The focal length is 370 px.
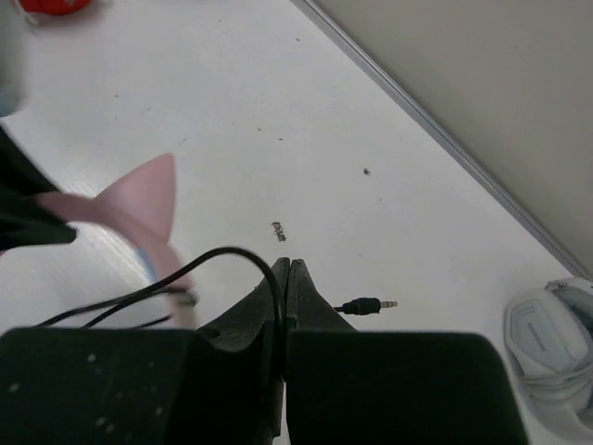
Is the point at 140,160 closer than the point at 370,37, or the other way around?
the point at 140,160

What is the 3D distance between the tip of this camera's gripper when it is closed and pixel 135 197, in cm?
10.0

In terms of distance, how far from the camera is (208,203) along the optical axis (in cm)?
46.4

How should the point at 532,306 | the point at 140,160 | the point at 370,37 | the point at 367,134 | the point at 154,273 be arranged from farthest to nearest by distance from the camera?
the point at 370,37 > the point at 367,134 > the point at 532,306 > the point at 140,160 > the point at 154,273

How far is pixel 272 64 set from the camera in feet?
1.85

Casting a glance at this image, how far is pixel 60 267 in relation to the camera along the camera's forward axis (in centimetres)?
39.5

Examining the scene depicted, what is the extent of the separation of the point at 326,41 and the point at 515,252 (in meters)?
0.47

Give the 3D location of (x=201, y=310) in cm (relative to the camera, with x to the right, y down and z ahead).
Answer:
(-12.0, 10.5, 42.2)

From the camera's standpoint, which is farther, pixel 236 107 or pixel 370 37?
pixel 370 37

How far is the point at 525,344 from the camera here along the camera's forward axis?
48.1 cm

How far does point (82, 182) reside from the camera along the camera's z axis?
42.9cm

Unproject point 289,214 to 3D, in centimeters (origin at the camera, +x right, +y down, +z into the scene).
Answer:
(-2.0, -0.7, 49.1)

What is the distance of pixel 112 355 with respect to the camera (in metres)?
0.03

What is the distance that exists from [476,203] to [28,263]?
61.7 cm

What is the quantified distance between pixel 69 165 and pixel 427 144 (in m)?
0.52

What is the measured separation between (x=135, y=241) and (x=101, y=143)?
0.33 m

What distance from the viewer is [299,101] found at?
1.821 ft

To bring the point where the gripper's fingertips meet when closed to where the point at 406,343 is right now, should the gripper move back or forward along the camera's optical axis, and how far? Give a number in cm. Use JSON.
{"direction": "back", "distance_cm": 11.6}

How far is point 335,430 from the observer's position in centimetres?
2.9

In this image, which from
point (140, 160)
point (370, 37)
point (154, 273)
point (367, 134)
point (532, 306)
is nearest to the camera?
point (154, 273)

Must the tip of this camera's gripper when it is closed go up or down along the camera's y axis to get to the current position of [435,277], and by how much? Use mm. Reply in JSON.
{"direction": "down", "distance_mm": 64}

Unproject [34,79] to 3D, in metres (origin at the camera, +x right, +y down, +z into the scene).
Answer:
(-0.340, -0.177, 0.452)

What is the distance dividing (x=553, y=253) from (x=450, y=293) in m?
0.23

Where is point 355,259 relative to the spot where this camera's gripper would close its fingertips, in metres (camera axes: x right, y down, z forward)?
(0.075, 0.034, 0.348)

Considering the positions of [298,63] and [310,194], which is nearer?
[310,194]

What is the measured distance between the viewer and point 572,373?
0.45 m

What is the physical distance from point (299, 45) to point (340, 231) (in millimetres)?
317
